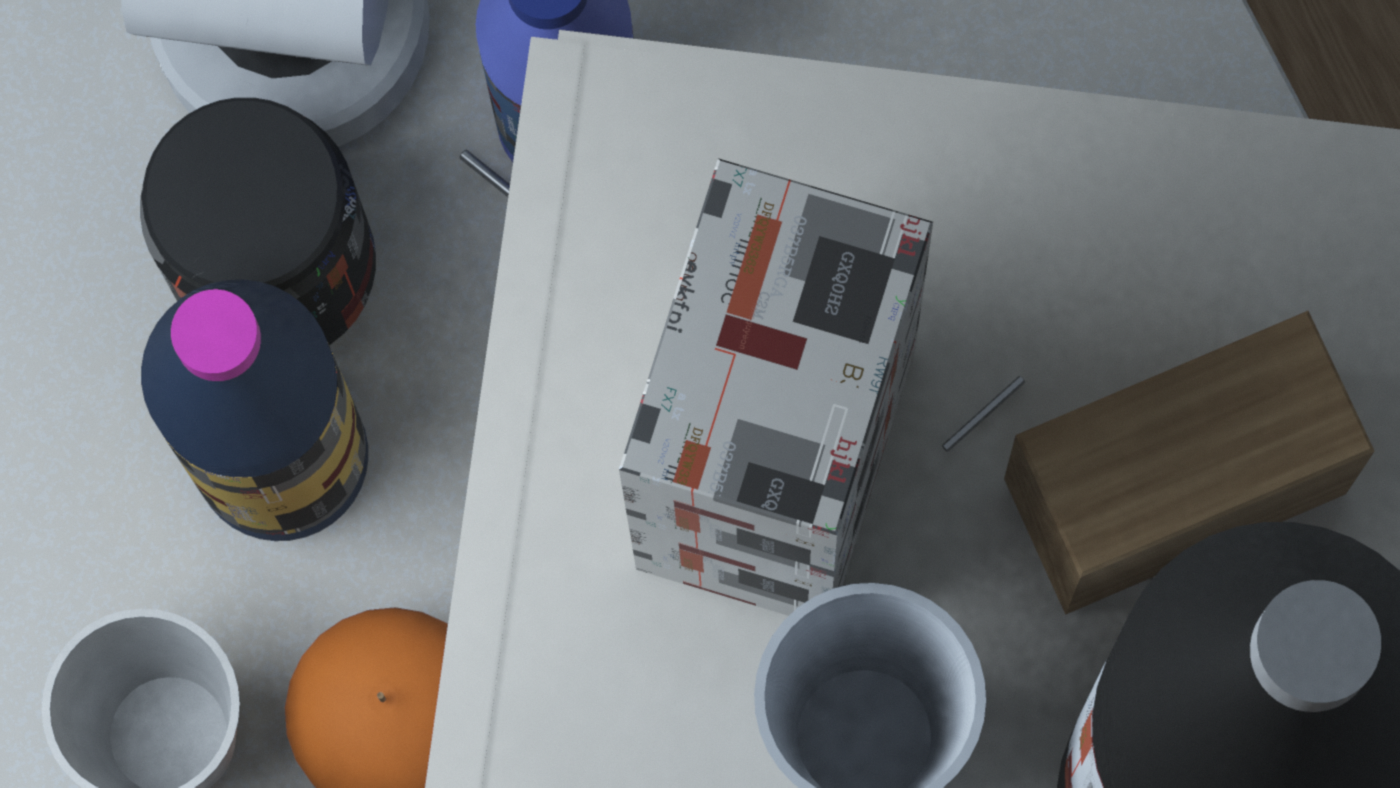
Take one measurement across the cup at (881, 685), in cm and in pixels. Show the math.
Actual span ≈ 6.7 cm
Edge pixels: (755, 685), (984, 685)
Apparent span = 984 - 755 = 229 px
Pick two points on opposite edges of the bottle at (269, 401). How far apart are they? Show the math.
Actual span ≈ 6.7 cm
Edge pixels: (178, 459), (335, 361)
Apparent span = sqrt((335 - 178)^2 + (459 - 361)^2) = 185 px
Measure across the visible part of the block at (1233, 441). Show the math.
Actual span ≈ 11.0 cm
Edge pixels: (1027, 530), (1347, 393)
Apparent span = sqrt((1347 - 1027)^2 + (530 - 393)^2) = 348 px
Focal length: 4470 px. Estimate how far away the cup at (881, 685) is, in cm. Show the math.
Depth = focal length * actual span / apparent span = 4470 * 6.7 / 229 = 130.8 cm
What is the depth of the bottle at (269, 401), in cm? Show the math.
Depth = focal length * actual span / apparent span = 4470 * 6.7 / 185 = 161.9 cm
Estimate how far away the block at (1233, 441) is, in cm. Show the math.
Depth = focal length * actual span / apparent span = 4470 * 11.0 / 348 = 141.3 cm
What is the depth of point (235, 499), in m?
1.687
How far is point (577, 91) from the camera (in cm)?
143.6
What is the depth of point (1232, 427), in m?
1.338
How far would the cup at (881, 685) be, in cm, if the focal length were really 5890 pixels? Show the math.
Depth = focal length * actual span / apparent span = 5890 * 6.7 / 229 = 172.3 cm
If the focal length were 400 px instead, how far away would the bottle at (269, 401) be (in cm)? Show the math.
Depth = focal length * actual span / apparent span = 400 * 6.7 / 185 = 14.5 cm
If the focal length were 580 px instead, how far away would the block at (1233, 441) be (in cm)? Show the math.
Depth = focal length * actual span / apparent span = 580 * 11.0 / 348 = 18.3 cm
